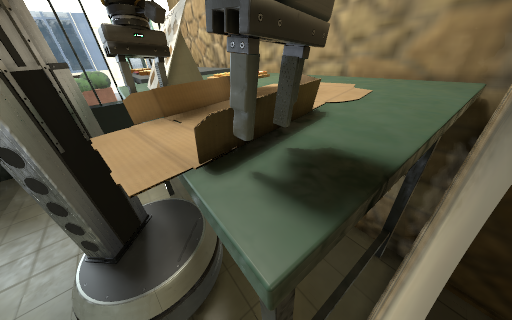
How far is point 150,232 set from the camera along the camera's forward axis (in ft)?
2.558

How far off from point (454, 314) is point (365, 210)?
0.979 m

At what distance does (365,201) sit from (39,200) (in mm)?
828

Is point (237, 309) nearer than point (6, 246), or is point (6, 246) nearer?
point (237, 309)

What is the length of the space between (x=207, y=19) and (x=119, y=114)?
2.504m

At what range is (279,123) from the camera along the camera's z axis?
22.2 centimetres

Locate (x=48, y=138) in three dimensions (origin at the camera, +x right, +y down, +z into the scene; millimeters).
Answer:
(-552, -57, 479)

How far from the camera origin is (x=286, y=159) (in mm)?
217

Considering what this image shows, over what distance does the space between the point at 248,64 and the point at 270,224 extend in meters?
0.123

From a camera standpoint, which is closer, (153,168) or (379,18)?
(153,168)

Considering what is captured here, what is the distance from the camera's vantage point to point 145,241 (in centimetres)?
74.3

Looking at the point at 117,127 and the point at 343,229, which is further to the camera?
the point at 117,127

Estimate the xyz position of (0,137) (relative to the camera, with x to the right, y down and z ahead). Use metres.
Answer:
(-0.598, -0.053, 0.421)

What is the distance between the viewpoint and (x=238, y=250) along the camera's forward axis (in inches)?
4.81

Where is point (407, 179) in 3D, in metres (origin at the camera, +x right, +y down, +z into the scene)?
(0.548, 0.071, 0.651)

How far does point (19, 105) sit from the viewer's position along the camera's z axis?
1.396 ft

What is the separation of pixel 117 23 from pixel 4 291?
138.7 cm

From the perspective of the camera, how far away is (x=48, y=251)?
1.025 m

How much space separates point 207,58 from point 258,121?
5.763 feet

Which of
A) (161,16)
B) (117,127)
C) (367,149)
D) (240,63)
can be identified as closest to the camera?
(240,63)

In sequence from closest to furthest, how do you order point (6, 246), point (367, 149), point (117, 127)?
1. point (367, 149)
2. point (6, 246)
3. point (117, 127)

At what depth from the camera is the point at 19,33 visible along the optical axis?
0.429 meters

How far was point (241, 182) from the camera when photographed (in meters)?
0.184
